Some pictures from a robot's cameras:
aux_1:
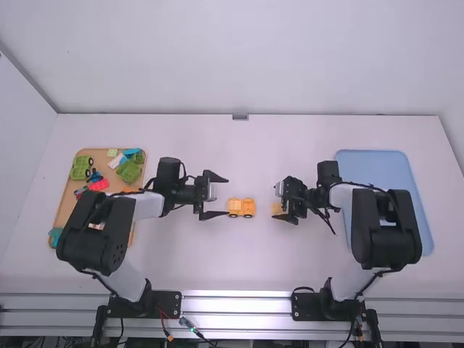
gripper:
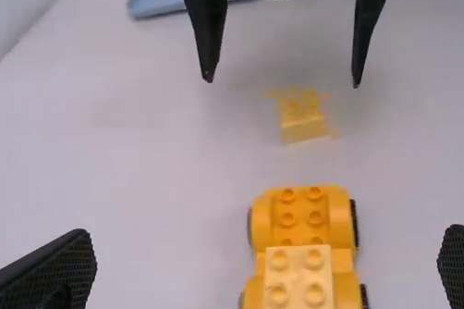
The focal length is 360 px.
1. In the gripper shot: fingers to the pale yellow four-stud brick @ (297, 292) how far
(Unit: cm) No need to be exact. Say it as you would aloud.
Eight centimetres
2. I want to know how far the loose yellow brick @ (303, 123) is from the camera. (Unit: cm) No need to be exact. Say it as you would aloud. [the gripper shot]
Twenty-six centimetres
